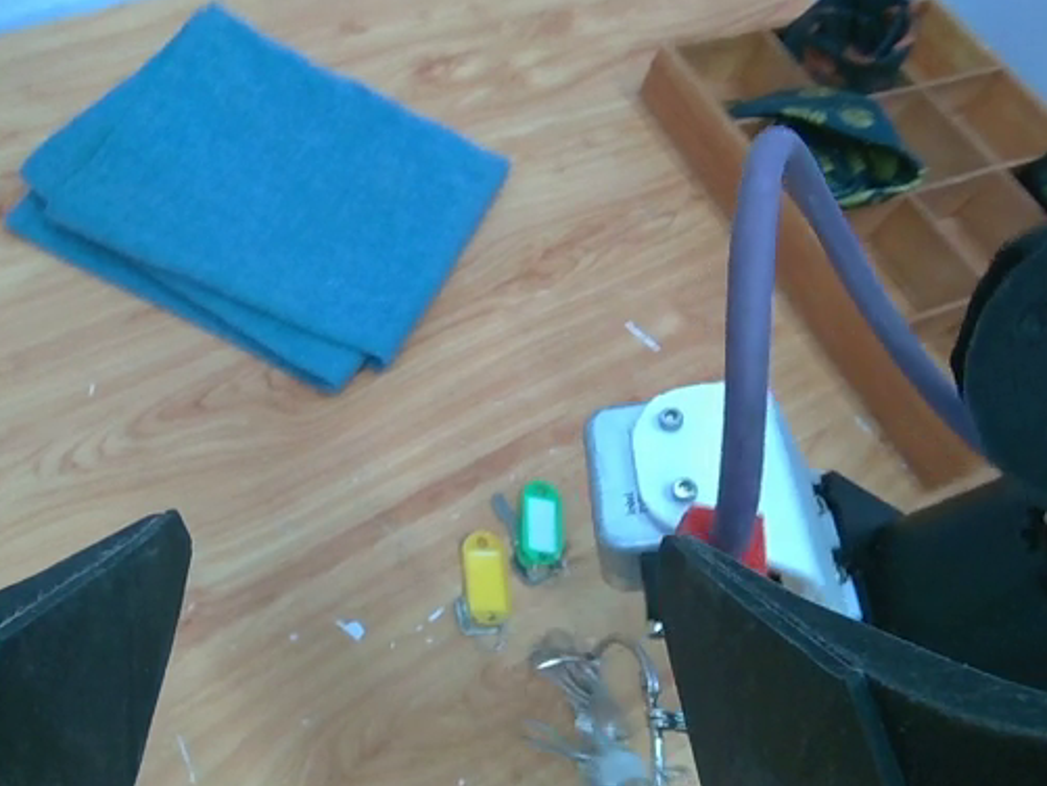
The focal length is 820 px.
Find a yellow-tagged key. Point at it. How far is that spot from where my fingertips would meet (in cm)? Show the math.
Where the fingertips would meet: at (416, 544), depth ≈ 14.9 cm
Yellow-tagged key: at (483, 607), depth ≈ 40.5 cm
Forward = object depth − fingertip depth = 40.5 − 14.9 = 25.6 cm
Right of the fingertips ≈ 3.2 cm
Down from the fingertips ≈ 6.3 cm
Total distance = √(forward² + right² + down²) = √(25.6² + 3.2² + 6.3²) = 26.6 cm
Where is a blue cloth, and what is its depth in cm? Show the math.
Location: (247, 189)
Opposite edges: (93, 106), (437, 291)
Apparent span = √((437 − 93)² + (291 − 106)²) = 391 px
True span ≈ 24.3 cm
Depth = focal length × true span / apparent span = 820 × 24.3 / 391 = 51.0 cm
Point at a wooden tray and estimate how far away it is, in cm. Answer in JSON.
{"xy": [958, 105], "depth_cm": 62.4}
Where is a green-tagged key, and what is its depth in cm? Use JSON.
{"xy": [540, 548], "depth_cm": 42.1}
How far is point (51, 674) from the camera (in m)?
0.10
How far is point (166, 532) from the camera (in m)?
0.14
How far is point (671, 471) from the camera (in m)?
0.18
